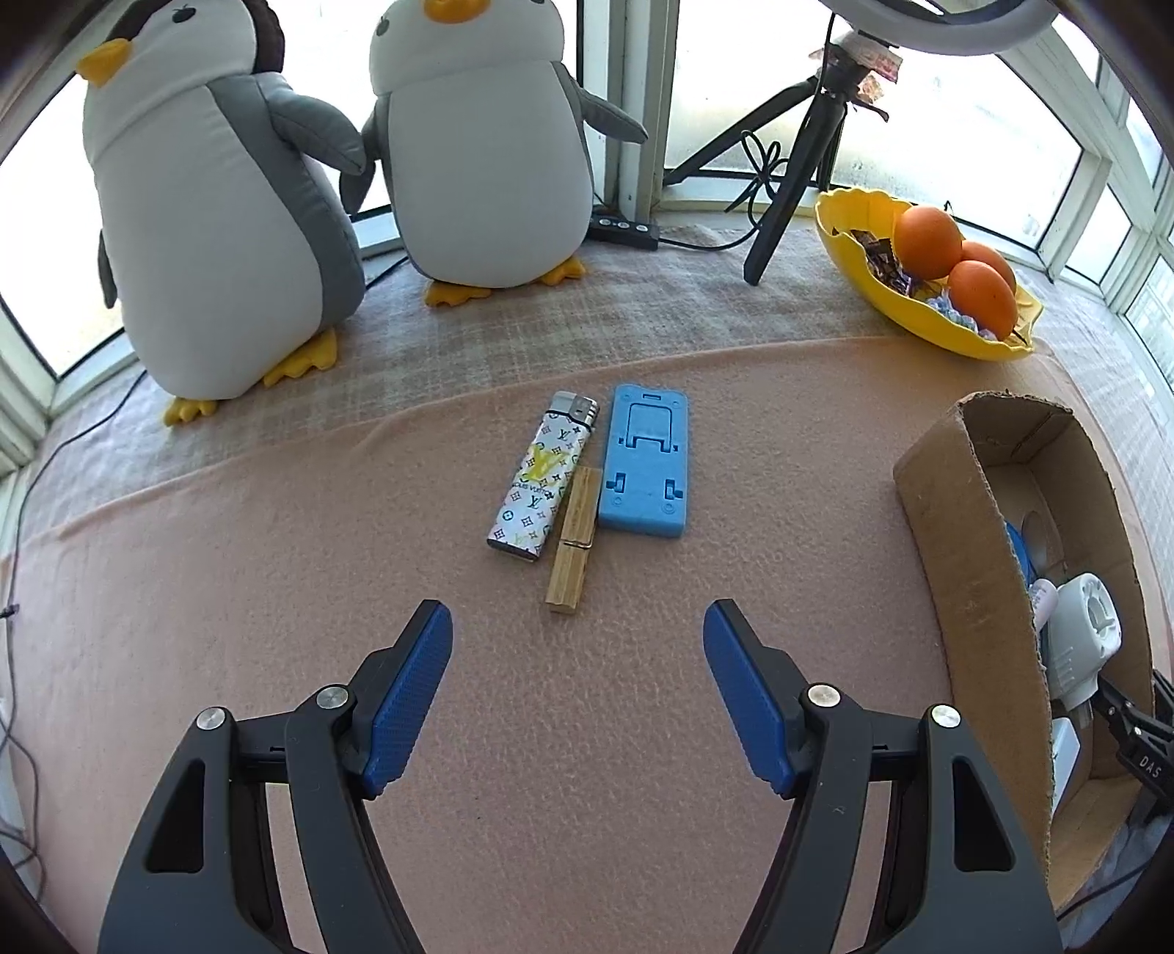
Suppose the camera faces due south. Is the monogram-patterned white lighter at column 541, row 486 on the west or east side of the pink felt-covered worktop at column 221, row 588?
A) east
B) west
B)
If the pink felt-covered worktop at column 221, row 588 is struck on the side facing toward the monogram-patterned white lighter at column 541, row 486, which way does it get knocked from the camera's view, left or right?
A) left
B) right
A)
